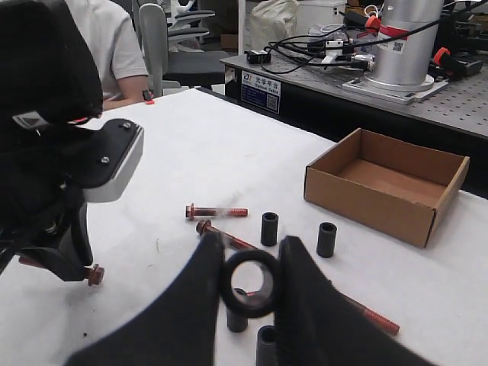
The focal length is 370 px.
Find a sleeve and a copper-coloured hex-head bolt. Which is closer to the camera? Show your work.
Sleeve: pixel (127, 61), depth: about 110.9 cm
Copper-coloured hex-head bolt: pixel (192, 211), depth: about 42.2 cm
Depths: 42.2 < 110.9
Answer: copper-coloured hex-head bolt
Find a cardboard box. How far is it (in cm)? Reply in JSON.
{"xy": [397, 187], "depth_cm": 49.1}
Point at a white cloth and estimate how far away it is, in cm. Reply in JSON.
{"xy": [104, 23], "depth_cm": 104.1}
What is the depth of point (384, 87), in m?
0.638
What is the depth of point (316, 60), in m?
0.801
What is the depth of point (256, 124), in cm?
66.9
